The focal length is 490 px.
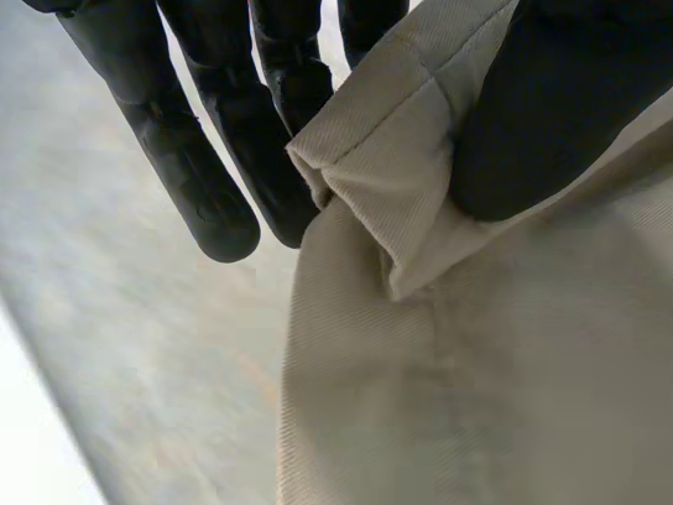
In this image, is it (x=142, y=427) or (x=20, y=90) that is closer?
(x=142, y=427)

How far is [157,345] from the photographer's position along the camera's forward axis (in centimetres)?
68.7

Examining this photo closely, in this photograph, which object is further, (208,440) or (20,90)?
(20,90)

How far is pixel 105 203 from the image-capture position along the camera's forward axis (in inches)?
30.39

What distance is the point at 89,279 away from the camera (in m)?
0.738

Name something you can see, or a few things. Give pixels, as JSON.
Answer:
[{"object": "shorts", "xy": [516, 385]}]

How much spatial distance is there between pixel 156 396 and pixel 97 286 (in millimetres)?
195

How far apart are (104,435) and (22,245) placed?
1.085 ft

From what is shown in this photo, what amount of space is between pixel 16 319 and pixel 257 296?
37.0 cm

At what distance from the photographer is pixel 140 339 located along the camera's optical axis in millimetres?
694

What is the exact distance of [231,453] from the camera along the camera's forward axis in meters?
0.626

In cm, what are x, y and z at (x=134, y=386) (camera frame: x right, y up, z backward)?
(-27.7, -18.4, -67.5)

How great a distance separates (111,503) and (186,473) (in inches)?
3.99

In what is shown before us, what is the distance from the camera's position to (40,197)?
2.605 ft

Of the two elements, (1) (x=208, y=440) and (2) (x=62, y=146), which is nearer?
(1) (x=208, y=440)

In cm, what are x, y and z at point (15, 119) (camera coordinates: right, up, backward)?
(-54.8, 22.8, -84.6)

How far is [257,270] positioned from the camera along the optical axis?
2.304ft

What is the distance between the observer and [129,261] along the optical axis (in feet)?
2.412
